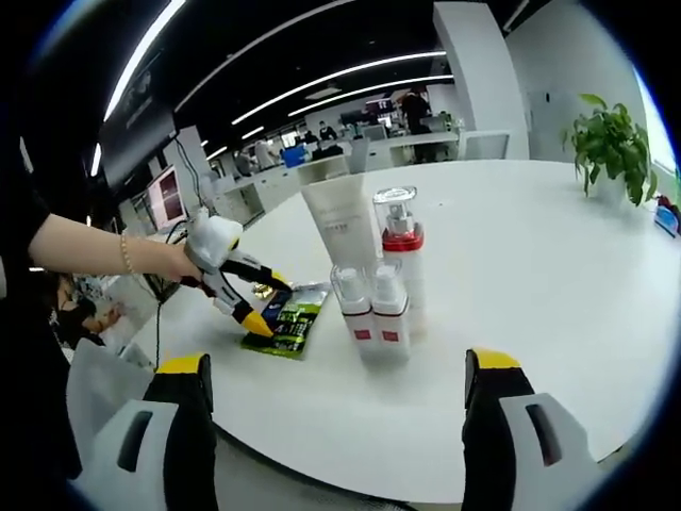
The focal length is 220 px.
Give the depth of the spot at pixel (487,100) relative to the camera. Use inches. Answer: 66.0in.
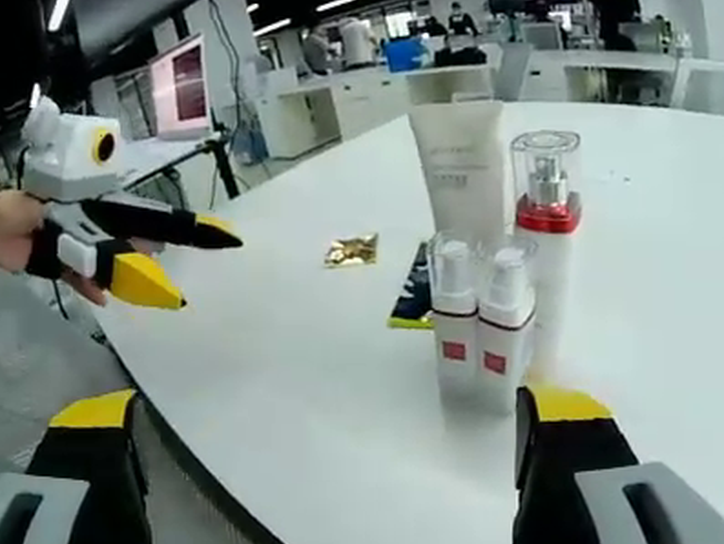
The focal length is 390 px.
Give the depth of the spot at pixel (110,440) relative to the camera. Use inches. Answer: 2.9in.
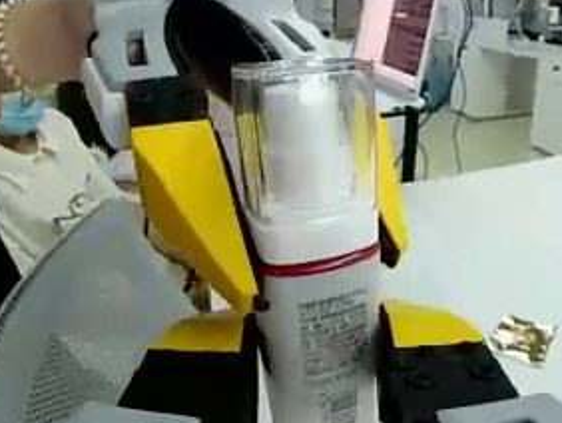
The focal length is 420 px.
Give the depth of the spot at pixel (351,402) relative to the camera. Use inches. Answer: 4.0in.
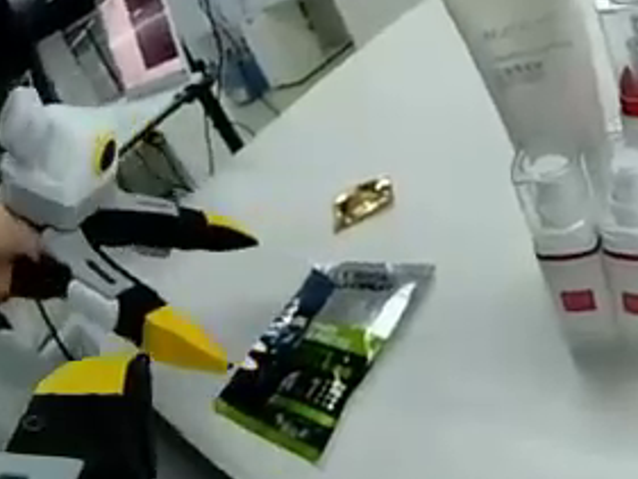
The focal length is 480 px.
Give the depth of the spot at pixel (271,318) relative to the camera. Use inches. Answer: 15.7in.
